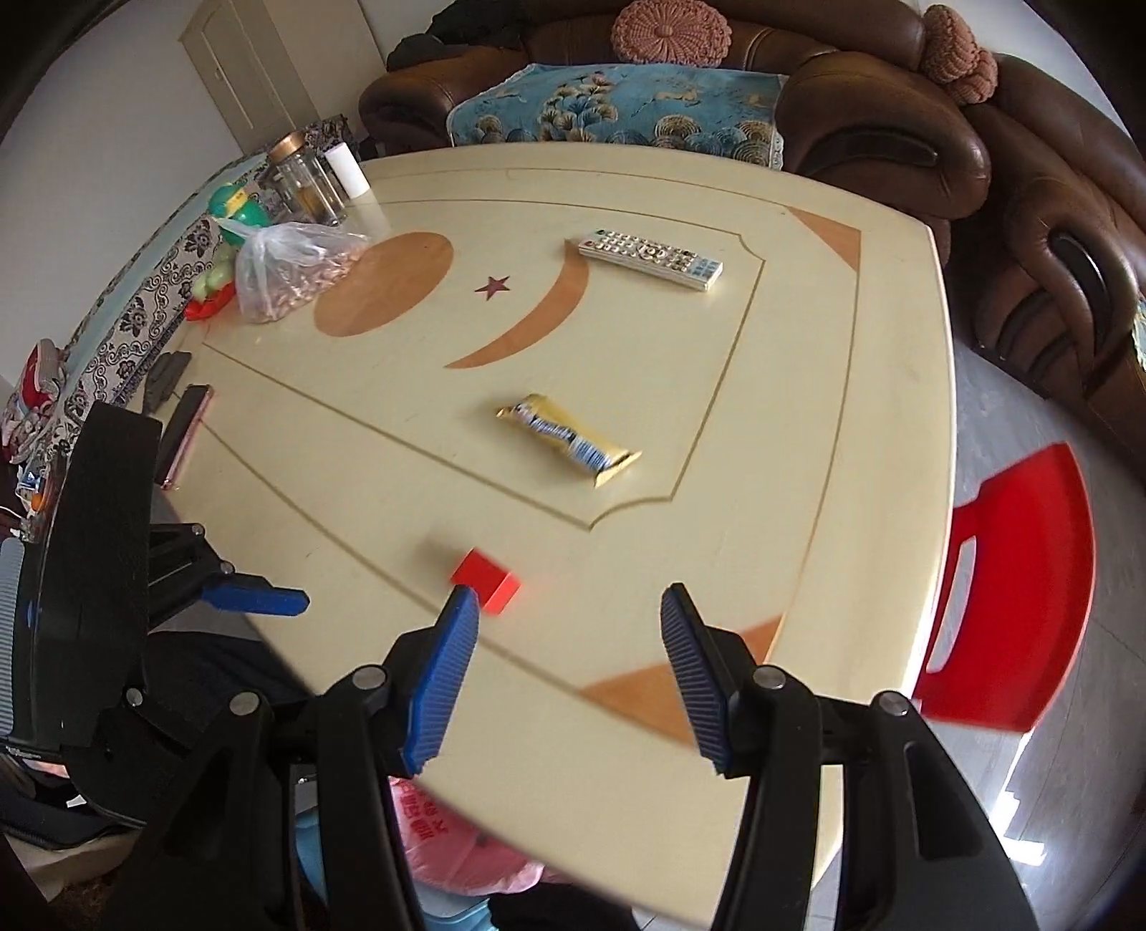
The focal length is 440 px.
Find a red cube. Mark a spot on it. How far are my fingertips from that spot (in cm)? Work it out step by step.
Where the fingertips would meet: pixel (571, 604), depth ≈ 12.9 cm
Red cube: pixel (487, 581), depth ≈ 26.0 cm
Ahead = object depth − fingertip depth = 26.0 − 12.9 = 13.1 cm
Right of the fingertips ≈ -5.0 cm
Down from the fingertips ≈ 2.3 cm
Distance = √(ahead² + right² + down²) = √(13.1² + (-5.0)² + 2.3²) = 14.2 cm
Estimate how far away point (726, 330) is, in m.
0.344
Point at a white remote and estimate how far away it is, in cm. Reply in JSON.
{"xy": [652, 258], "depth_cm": 37.1}
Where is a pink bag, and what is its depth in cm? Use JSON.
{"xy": [458, 844], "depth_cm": 44.5}
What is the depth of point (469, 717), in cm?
25.5
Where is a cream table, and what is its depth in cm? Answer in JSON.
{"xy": [823, 429], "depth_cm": 29.1}
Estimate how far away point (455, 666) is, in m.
0.098
